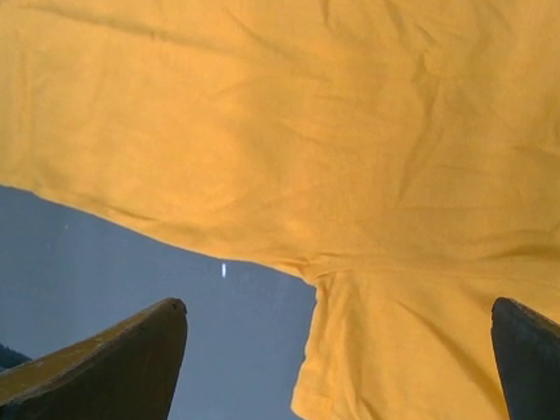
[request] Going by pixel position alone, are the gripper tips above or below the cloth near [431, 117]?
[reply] below
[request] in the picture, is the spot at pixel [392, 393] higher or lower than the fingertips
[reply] lower
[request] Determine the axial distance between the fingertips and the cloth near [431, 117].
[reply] 0.110 meters
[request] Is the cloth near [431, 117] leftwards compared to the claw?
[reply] no
